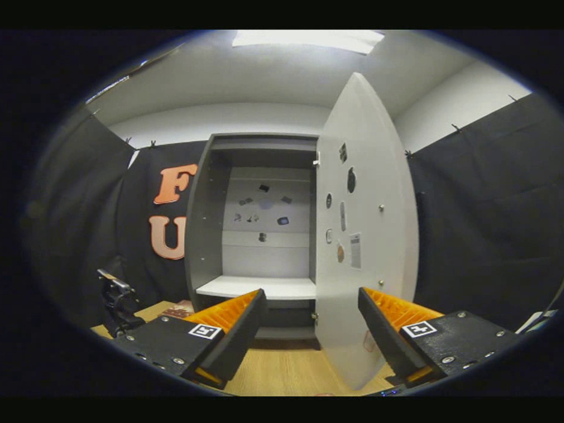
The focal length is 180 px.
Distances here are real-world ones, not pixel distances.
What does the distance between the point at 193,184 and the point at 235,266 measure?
47.0 centimetres

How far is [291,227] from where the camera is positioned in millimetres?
816

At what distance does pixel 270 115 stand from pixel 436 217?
65.14 inches

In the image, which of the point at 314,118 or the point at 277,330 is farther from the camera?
the point at 314,118

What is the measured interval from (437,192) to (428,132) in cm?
95.8

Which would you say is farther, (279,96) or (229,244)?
(279,96)

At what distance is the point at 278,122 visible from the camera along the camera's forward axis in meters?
1.49

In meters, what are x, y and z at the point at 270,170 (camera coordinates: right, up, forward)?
(-0.059, 0.226, 0.860)

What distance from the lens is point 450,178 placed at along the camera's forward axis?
0.66 meters

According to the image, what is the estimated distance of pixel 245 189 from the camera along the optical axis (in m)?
0.84

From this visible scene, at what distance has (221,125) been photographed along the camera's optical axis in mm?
1419

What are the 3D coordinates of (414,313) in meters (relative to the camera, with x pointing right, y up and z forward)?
(0.079, -0.070, 0.070)

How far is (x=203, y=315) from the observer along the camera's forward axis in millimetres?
91

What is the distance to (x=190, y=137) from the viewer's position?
1.36m

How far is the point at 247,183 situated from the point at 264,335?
28.61 inches

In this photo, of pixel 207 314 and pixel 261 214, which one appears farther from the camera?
pixel 261 214

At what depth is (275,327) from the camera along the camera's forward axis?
518 millimetres
